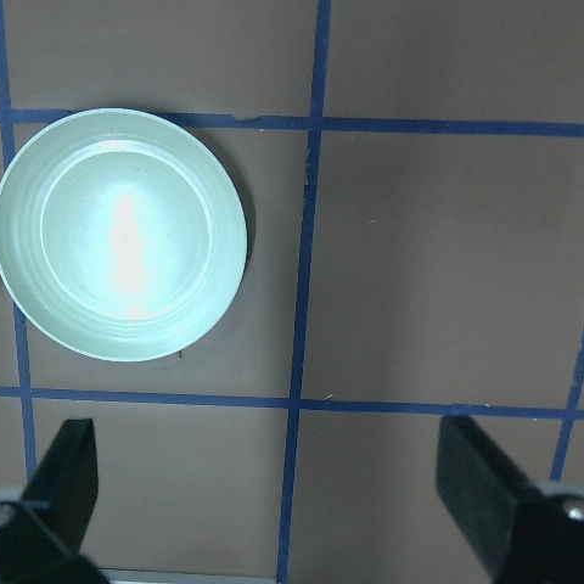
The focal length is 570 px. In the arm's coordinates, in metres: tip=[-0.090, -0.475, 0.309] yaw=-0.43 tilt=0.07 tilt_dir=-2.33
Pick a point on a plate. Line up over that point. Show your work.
Plate: pixel (119, 219)
Spot straight below the gripper: (256, 235)
Offset right in the picture ≈ -0.108 m
Offset up in the picture ≈ 0.015 m
Picture right, in the arm's axes = (cos(yaw), sin(yaw)) = (cos(-0.43), sin(-0.43)) = (0.909, -0.417)
Picture up, in the arm's axes = (-sin(yaw), cos(yaw)) = (0.417, 0.909)
Move = offset right × picture right + offset up × picture up = -0.108 × (0.909, -0.417) + 0.015 × (0.417, 0.909) = (-0.092, 0.059) m
Goal = tip + move = (-0.090, -0.475) + (-0.092, 0.059) = (-0.182, -0.416) m
Length of the move = √((-0.092)² + 0.059²) = 0.109 m
Already lined up (within 0.02 m)? 0.109 ≥ 0.02, so no
